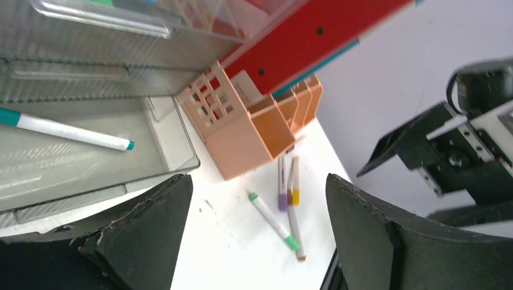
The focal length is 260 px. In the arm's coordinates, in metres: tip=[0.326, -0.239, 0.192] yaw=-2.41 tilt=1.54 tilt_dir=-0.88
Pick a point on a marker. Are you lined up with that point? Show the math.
Marker: at (262, 208)
Where the gripper would land if lowered straight down: (113, 240)
Gap right in the image ≈ 0.195 m
Gap up in the image ≈ 0.093 m
Image right, in the arm's axes = (cos(yaw), sin(yaw)) = (cos(-2.41), sin(-2.41)) = (-0.744, -0.668)
Image up, in the arm's axes = (-sin(yaw), cos(yaw)) = (0.668, -0.744)
Move = gap right × image right + gap up × image up = 0.195 × (-0.744, -0.668) + 0.093 × (0.668, -0.744) = (-0.083, -0.199) m
Goal = tip + move = (0.326, -0.239) + (-0.083, -0.199) = (0.243, -0.438) m
Length of the move = √((-0.083)² + (-0.199)²) = 0.216 m
Lined up (within 0.02 m)? 0.216 ≥ 0.02, so no
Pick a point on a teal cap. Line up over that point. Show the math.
Teal cap: at (291, 241)
Where the gripper would land if lowered straight down: (113, 240)
Gap right in the image ≈ 0.264 m
Gap up in the image ≈ 0.057 m
Image right, in the arm's axes = (cos(yaw), sin(yaw)) = (cos(-2.41), sin(-2.41)) = (-0.744, -0.668)
Image up, in the arm's axes = (-sin(yaw), cos(yaw)) = (0.668, -0.744)
Move = gap right × image right + gap up × image up = 0.264 × (-0.744, -0.668) + 0.057 × (0.668, -0.744) = (-0.158, -0.219) m
Goal = tip + move = (0.326, -0.239) + (-0.158, -0.219) = (0.168, -0.458) m
Length of the move = √((-0.158)² + (-0.219)²) = 0.270 m
Lined up to begin with (within 0.02 m)? 0.270 ≥ 0.02, so no
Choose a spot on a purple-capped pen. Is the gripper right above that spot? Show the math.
Purple-capped pen: at (282, 172)
Where the gripper would land if lowered straight down: (113, 240)
Gap right in the image ≈ 0.249 m
Gap up in the image ≈ 0.182 m
Image right, in the arm's axes = (cos(yaw), sin(yaw)) = (cos(-2.41), sin(-2.41)) = (-0.744, -0.668)
Image up, in the arm's axes = (-sin(yaw), cos(yaw)) = (0.668, -0.744)
Move = gap right × image right + gap up × image up = 0.249 × (-0.744, -0.668) + 0.182 × (0.668, -0.744) = (-0.064, -0.302) m
Goal = tip + move = (0.326, -0.239) + (-0.064, -0.302) = (0.262, -0.541) m
Length of the move = √((-0.064)² + (-0.302)²) = 0.309 m
Lined up (within 0.02 m)? 0.309 ≥ 0.02, so no
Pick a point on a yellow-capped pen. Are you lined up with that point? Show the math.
Yellow-capped pen: at (296, 157)
Where the gripper would land if lowered straight down: (113, 240)
Gap right in the image ≈ 0.301 m
Gap up in the image ≈ 0.243 m
Image right, in the arm's axes = (cos(yaw), sin(yaw)) = (cos(-2.41), sin(-2.41)) = (-0.744, -0.668)
Image up, in the arm's axes = (-sin(yaw), cos(yaw)) = (0.668, -0.744)
Move = gap right × image right + gap up × image up = 0.301 × (-0.744, -0.668) + 0.243 × (0.668, -0.744) = (-0.062, -0.382) m
Goal = tip + move = (0.326, -0.239) + (-0.062, -0.382) = (0.264, -0.621) m
Length of the move = √((-0.062)² + (-0.382)²) = 0.387 m
Lined up (within 0.02 m)? 0.387 ≥ 0.02, so no
